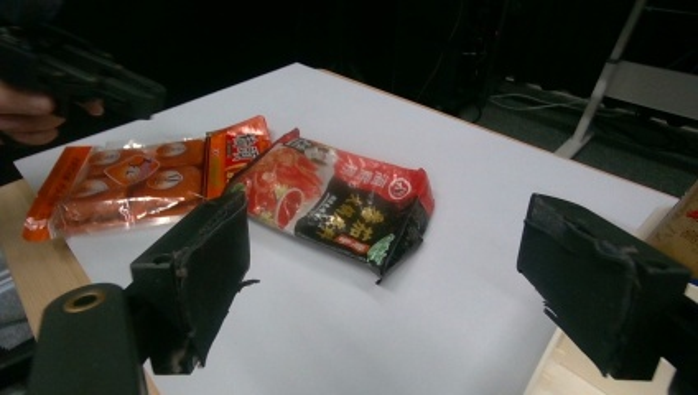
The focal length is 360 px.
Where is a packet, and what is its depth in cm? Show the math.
Pixel: (338, 198)
Endpoints: (260, 156), (422, 235)
Size in the image = sqrt((422 - 260)^2 + (235 - 156)^2) = 180 px
True size ≈ 20.5 cm
Distance = focal length * true size / size in the image = 360 * 20.5 / 180 = 41.0 cm
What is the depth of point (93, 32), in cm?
96.1
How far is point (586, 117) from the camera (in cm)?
155.0
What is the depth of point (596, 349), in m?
0.071
